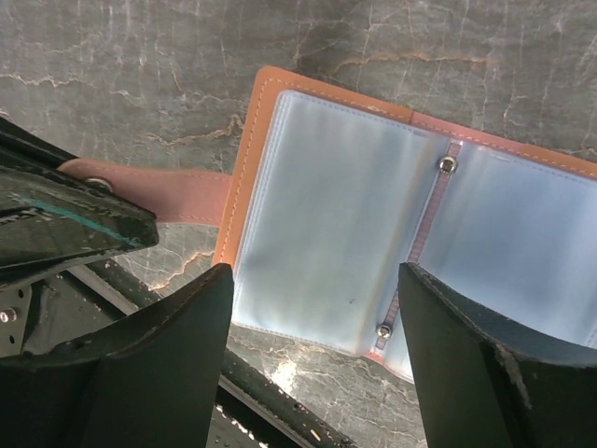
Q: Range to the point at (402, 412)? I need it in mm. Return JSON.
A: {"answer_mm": 175}
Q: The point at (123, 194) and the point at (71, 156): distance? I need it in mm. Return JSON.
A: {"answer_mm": 19}
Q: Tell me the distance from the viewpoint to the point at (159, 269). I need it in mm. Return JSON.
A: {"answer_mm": 233}
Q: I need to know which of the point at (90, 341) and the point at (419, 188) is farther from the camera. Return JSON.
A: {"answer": "point at (419, 188)"}
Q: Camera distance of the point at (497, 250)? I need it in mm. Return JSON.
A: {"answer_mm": 142}
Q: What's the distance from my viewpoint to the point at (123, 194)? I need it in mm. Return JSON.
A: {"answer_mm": 133}
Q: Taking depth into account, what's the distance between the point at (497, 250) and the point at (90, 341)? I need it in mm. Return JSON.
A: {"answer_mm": 130}
